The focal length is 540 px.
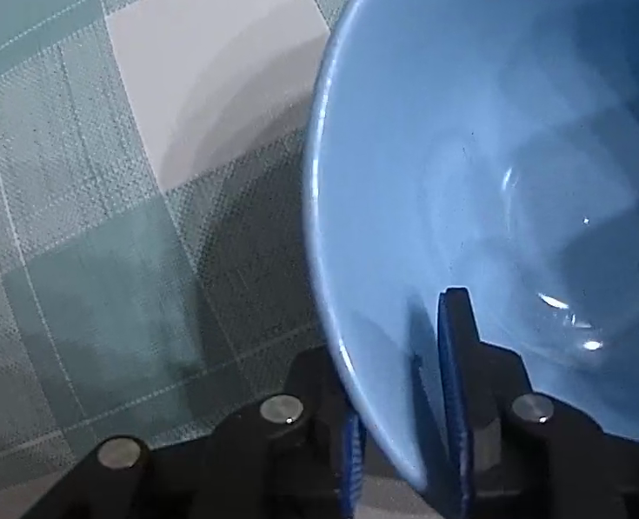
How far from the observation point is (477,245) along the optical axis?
0.150m

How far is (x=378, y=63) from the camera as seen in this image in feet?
0.328

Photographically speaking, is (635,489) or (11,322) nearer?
(635,489)

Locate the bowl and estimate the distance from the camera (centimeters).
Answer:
(627, 112), 14.5 centimeters

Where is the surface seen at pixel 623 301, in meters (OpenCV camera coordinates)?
(0.099, 0.017, 0.156)

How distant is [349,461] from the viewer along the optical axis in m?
0.080

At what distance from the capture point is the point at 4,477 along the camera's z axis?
170mm

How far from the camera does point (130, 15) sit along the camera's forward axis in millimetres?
180

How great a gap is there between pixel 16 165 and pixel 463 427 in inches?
7.03

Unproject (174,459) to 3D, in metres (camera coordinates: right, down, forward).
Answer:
(-0.024, 0.032, 0.079)

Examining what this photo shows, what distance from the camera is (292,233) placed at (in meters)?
0.173

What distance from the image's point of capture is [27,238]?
0.176 meters

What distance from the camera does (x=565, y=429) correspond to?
0.237 feet

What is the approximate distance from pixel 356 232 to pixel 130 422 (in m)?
0.118

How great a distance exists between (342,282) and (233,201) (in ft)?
0.299

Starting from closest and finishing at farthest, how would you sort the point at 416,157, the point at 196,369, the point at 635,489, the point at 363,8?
the point at 635,489, the point at 363,8, the point at 416,157, the point at 196,369

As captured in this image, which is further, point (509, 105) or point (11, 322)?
point (11, 322)

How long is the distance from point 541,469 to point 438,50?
94 mm

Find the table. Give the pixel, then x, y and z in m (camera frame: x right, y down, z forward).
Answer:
(18, 25), at (-0.130, -0.088, 0.181)
